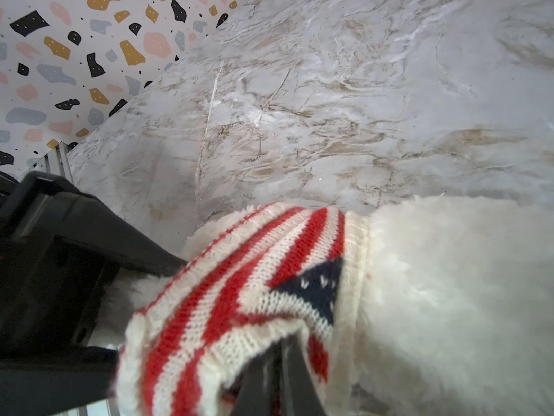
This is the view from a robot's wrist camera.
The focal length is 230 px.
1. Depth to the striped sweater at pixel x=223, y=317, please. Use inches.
3.2 inches
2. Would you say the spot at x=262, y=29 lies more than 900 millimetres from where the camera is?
no
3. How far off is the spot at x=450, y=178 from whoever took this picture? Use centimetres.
21.1 centimetres
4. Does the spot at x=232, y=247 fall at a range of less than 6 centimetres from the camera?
no
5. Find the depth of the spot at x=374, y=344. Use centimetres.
9.1 centimetres
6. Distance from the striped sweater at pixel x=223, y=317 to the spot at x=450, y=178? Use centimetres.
22.6 centimetres
